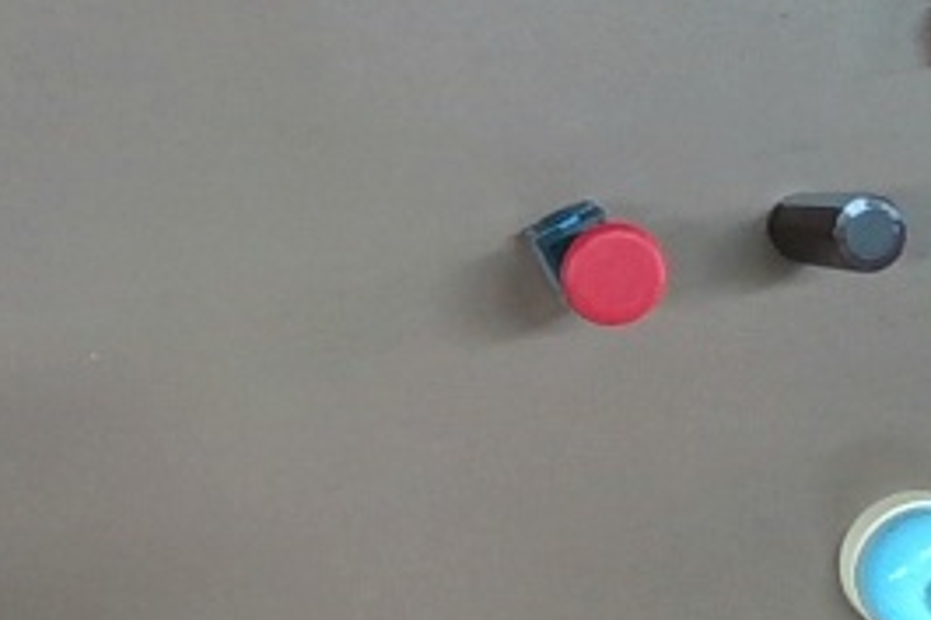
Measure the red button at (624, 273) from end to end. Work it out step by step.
True size ≈ 3.9 cm
Edge pixels: (561, 273), (666, 273)
Size in pixels = 666 - 561 = 105 px
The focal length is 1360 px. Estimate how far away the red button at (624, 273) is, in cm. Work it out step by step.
Distance from the camera = focal length × true size / size in pixels = 1360 × 3.9 / 105 = 50.5 cm
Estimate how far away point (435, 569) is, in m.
0.591
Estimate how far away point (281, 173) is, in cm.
57.0
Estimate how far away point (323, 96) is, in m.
0.566
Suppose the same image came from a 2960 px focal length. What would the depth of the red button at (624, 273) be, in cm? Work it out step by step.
Distance from the camera = focal length × true size / size in pixels = 2960 × 3.9 / 105 = 109.9 cm
